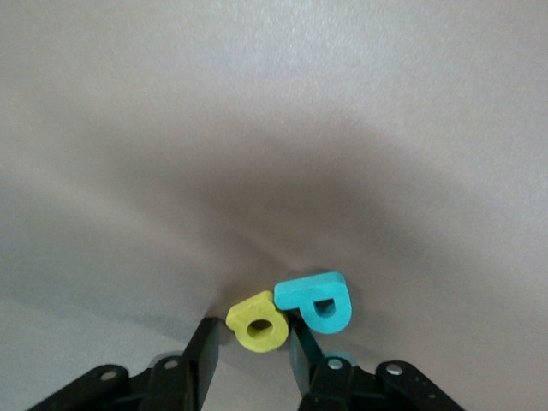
Query: Is distance camera to the surface at (255, 72) smaller than 20cm? (Y/N)
Result: Y
Query: Is distance camera to the surface at (181, 38) smaller than 5cm? (Y/N)
Result: N
Query: Is distance camera to the surface at (131, 285) smaller than 9cm? (Y/N)
Result: N
Query: Is distance camera to the surface at (42, 213) smaller than 20cm? (Y/N)
Result: Y
Query: Is distance camera to the surface at (159, 74) smaller than 9cm? (Y/N)
Result: N
